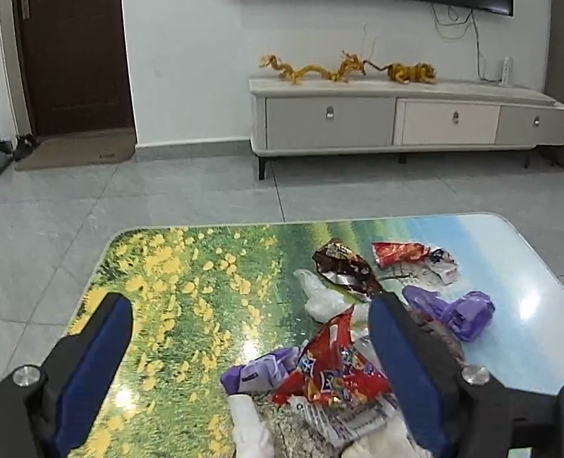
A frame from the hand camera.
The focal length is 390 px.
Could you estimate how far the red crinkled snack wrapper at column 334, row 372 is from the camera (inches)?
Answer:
It's roughly 10.1 in from the lens.
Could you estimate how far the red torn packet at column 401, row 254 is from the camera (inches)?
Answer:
It's roughly 17.4 in from the lens.
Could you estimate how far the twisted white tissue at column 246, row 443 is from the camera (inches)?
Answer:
It's roughly 9.7 in from the lens.
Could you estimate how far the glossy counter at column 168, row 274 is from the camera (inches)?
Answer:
It's roughly 17.5 in from the lens.
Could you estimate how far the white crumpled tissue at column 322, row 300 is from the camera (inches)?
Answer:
It's roughly 14.6 in from the lens.
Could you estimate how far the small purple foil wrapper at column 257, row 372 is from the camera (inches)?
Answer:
It's roughly 11.6 in from the lens.
